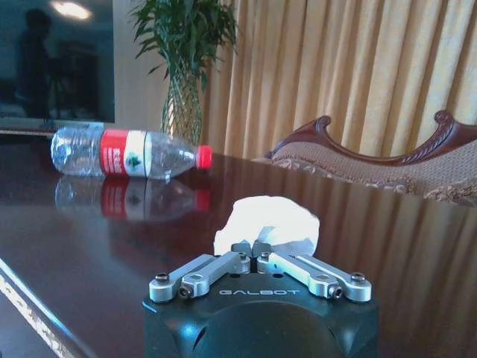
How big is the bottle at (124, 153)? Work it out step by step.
Actual size ≈ 20.7 cm
Edge pixels: (50, 150), (210, 157)
Apparent size = √((210 − 50)² + (157 − 150)²) = 160 px
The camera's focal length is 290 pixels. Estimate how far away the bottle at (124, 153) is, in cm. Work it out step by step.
Distance = focal length × actual size / apparent size = 290 × 20.7 / 160 = 37.5 cm
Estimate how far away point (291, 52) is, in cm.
223.6
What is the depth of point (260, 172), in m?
0.479
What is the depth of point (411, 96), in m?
1.827
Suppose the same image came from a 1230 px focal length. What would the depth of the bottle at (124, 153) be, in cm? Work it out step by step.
Distance = focal length × actual size / apparent size = 1230 × 20.7 / 160 = 159.1 cm
